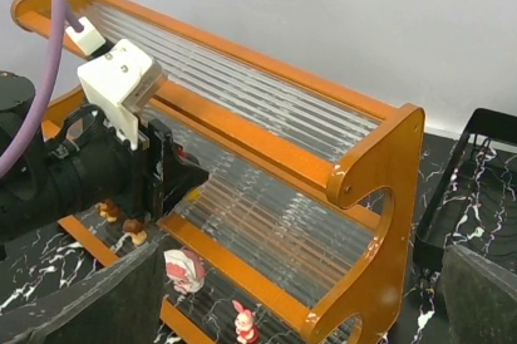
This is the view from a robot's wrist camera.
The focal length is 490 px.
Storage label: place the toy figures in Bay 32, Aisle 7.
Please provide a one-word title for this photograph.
Robotics
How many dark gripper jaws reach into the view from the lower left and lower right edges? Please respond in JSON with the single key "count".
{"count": 2}
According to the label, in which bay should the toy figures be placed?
The toy figures should be placed in Bay 32.
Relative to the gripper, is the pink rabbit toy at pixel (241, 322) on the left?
yes
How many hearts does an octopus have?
An octopus has three hearts.
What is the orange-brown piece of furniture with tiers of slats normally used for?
Storing or displaying items
